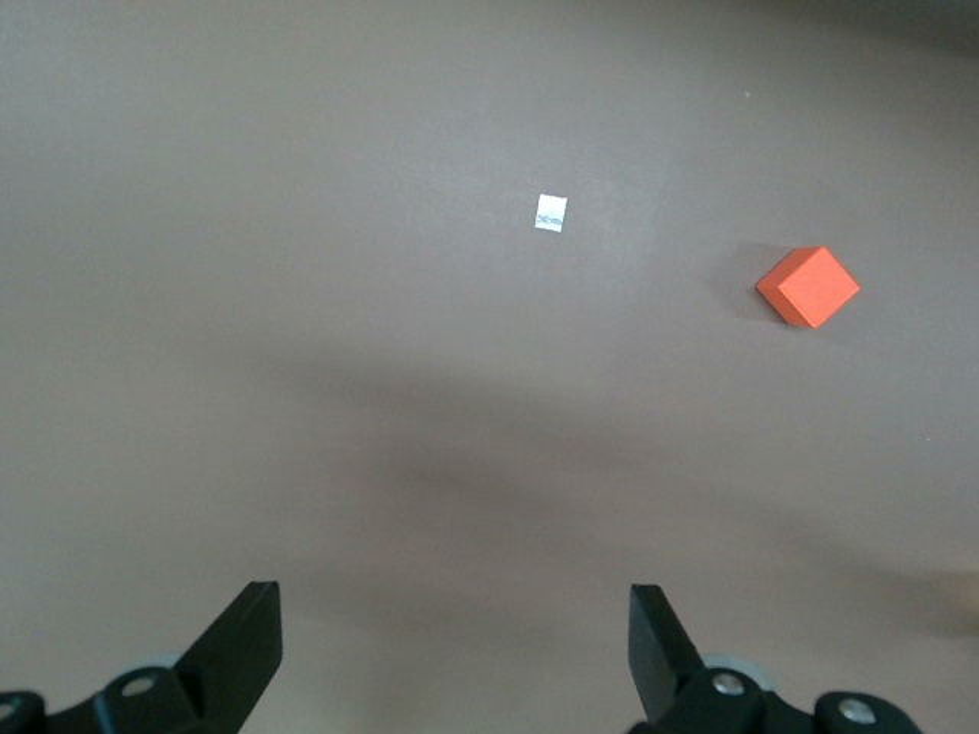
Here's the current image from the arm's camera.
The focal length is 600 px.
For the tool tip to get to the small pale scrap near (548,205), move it 2.3in right, 7.0in up and 14.9in forward.
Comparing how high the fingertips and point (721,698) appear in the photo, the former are higher.
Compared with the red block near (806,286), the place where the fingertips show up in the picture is lower.
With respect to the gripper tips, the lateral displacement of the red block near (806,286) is 10.5in right.
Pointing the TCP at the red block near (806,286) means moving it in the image up.
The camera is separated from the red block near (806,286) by 19.1in.
